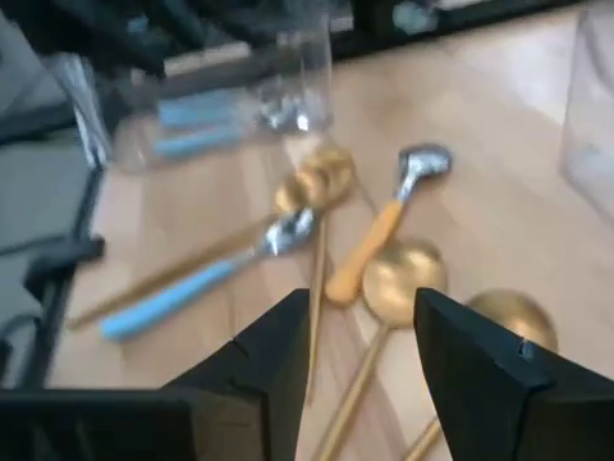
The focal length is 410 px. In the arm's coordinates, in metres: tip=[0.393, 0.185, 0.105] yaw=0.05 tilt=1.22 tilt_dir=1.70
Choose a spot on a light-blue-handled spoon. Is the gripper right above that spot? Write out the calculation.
Light-blue-handled spoon: at (186, 288)
Where the gripper would land: below the picture
Gap right in the picture ~ -0.124 m
Gap up in the picture ~ 0.110 m
Picture right, in the arm's axes = (cos(yaw), sin(yaw)) = (cos(0.05), sin(0.05)) = (0.999, 0.050)
Picture up, in the arm's axes = (-sin(yaw), cos(yaw)) = (-0.050, 0.999)
Move = gap right * picture right + gap up * picture up = -0.124 * (0.999, 0.050) + 0.110 * (-0.050, 0.999) = (-0.129, 0.104) m
Target = tip + move = (0.393, 0.185) + (-0.129, 0.104) = (0.264, 0.289) m
Distance to move = sqrt((-0.129)**2 + 0.104**2) = 0.166 m
Lined up (within 0.02 m)? 0.166 >= 0.02, so no
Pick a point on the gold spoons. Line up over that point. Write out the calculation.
Gold spoons: at (397, 274)
Where the gripper would land: below the picture
Gap right in the picture ~ 0.014 m
Gap up in the picture ~ 0.091 m
Picture right, in the arm's axes = (cos(yaw), sin(yaw)) = (cos(0.05), sin(0.05)) = (0.999, 0.050)
Picture up, in the arm's axes = (-sin(yaw), cos(yaw)) = (-0.050, 0.999)
Move = gap right * picture right + gap up * picture up = 0.014 * (0.999, 0.050) + 0.091 * (-0.050, 0.999) = (0.009, 0.092) m
Target = tip + move = (0.393, 0.185) + (0.009, 0.092) = (0.402, 0.277) m
Distance to move = sqrt(0.009**2 + 0.092**2) = 0.092 m
Lined up before the move (within 0.02 m)? 0.092 >= 0.02, so no
